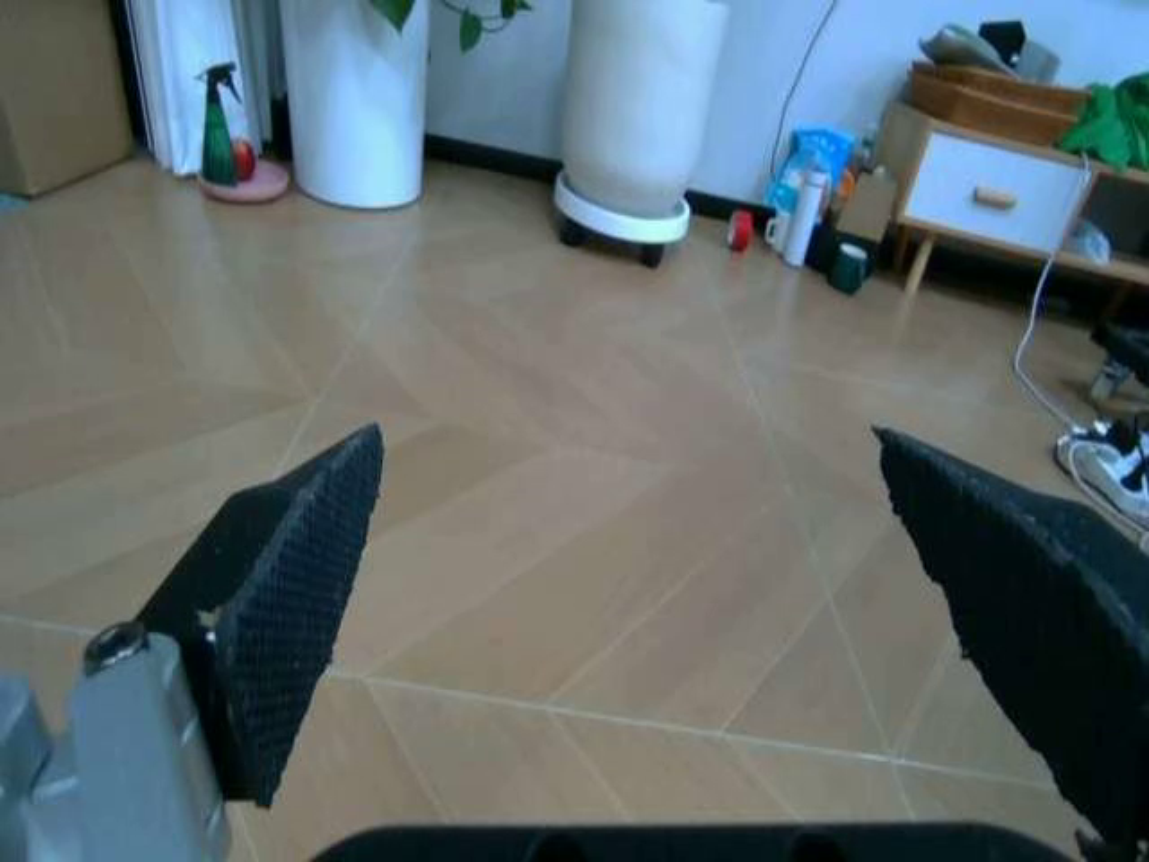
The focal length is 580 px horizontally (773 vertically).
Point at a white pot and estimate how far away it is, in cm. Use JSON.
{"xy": [356, 76], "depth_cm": 144.7}
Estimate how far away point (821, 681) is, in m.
0.747
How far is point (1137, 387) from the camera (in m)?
1.570
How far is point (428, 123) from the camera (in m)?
2.001
